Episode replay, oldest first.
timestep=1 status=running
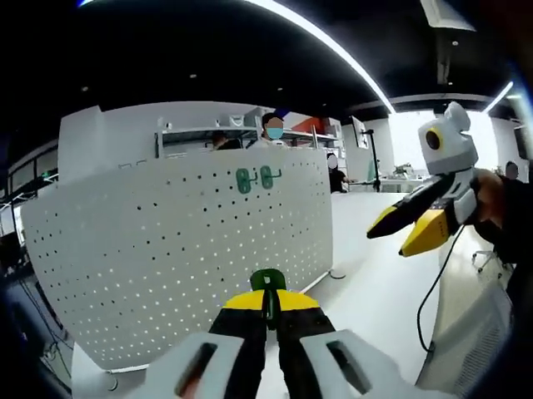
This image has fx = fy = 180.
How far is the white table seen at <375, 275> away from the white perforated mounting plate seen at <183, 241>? Straight line: 51.1 cm.
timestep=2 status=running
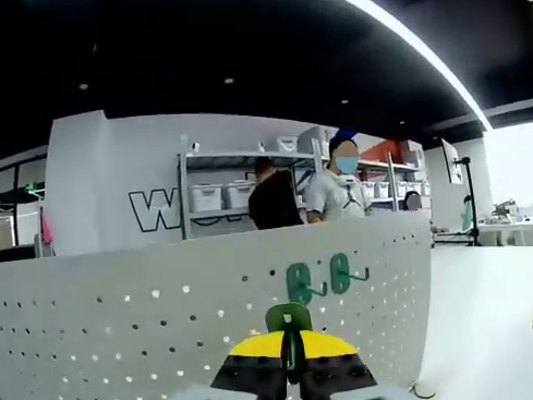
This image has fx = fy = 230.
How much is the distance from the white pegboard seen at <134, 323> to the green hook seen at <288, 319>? Close to 13.0 cm.
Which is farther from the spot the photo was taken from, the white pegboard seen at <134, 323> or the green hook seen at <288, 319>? That would be the white pegboard.
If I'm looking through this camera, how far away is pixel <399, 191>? Close to 327.6 cm.
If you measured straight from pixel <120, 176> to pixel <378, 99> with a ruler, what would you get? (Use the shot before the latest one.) approx 524.0 cm
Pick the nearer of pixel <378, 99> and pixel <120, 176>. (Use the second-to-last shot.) Pixel <120, 176>, I think.
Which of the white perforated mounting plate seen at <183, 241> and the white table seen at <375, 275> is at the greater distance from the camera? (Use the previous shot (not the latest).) The white table is further away.
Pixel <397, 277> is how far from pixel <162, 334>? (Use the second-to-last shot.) roughly 59.3 cm
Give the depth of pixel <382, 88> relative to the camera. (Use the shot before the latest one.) Estimated at 270.7 cm.
